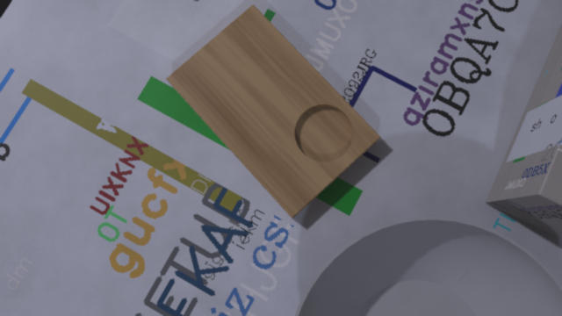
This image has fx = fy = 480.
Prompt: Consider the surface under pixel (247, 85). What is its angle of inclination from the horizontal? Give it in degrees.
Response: 0

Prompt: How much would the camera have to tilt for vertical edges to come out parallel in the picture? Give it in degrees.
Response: 81

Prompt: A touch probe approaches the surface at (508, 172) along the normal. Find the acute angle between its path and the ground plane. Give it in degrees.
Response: 0

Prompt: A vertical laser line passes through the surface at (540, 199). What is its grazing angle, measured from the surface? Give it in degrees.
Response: 1

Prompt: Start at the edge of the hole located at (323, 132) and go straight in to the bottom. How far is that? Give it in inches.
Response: 0.2

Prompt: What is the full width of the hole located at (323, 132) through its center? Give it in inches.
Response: 1.5

